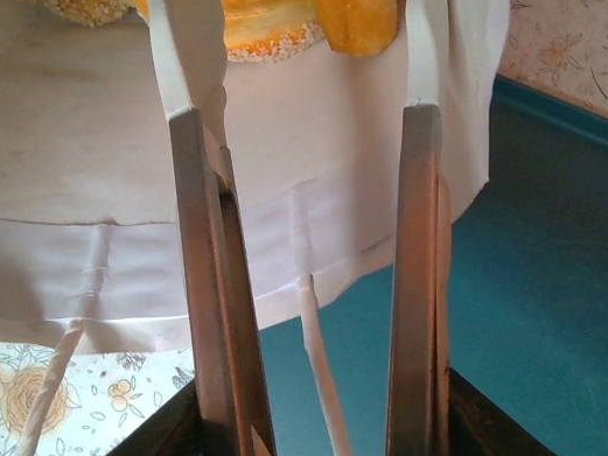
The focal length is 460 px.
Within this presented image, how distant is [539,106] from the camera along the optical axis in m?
0.26

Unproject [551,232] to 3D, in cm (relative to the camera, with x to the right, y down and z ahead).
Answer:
(13.8, 0.3, 24.9)

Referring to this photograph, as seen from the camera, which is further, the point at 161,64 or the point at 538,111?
the point at 538,111

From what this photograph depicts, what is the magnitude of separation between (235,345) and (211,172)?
1.40 inches

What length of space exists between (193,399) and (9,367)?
25.2 cm

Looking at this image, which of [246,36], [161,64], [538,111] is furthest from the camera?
[538,111]

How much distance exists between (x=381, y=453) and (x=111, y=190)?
0.637ft

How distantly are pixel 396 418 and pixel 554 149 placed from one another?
236 millimetres

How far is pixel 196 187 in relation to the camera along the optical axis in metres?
0.09

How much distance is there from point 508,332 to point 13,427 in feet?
0.94

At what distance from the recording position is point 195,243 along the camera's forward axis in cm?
8.7

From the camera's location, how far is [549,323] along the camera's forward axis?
24.1cm

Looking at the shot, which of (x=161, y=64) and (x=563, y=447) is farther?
(x=563, y=447)

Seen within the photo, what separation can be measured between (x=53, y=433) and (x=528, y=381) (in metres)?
0.27

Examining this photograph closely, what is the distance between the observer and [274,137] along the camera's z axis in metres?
0.22

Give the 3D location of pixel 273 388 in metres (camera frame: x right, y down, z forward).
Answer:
(-0.017, 0.089, 0.250)

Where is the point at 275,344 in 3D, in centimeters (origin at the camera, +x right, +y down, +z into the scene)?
(-1.6, 6.5, 25.3)

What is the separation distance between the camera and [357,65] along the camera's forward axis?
202 mm

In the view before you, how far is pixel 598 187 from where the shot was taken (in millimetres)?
252

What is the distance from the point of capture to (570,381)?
0.769ft

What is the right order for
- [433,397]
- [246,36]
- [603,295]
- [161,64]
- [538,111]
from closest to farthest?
[433,397], [161,64], [246,36], [603,295], [538,111]

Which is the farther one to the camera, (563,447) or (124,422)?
(124,422)

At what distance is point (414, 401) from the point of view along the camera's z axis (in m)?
0.07
